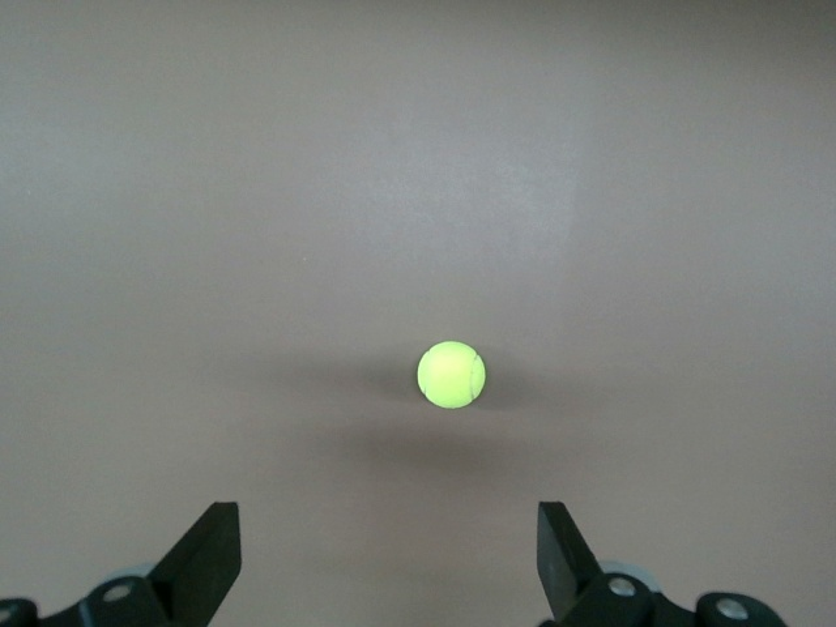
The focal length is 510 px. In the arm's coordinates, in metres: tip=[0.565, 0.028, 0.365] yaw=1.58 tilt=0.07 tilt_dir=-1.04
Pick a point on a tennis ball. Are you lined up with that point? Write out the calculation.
Tennis ball: at (451, 369)
Going straight down, the gripper lands at: (435, 334)
Gap right in the image ≈ 0.017 m
Gap up in the image ≈ -0.024 m
Image right, in the arm's axes = (cos(yaw), sin(yaw)) = (cos(1.58), sin(1.58)) = (-0.009, 1.000)
Image up, in the arm's axes = (-sin(yaw), cos(yaw)) = (-1.000, -0.009)
Move = gap right × image right + gap up × image up = 0.017 × (-0.009, 1.000) + (-0.024) × (-1.000, -0.009) = (0.024, 0.017) m
New position = tip + move = (0.565, 0.028) + (0.024, 0.017) = (0.589, 0.045) m
Length of the move = √(0.024² + 0.017²) = 0.029 m
Lined up (within 0.02 m)? 0.029 ≥ 0.02, so no
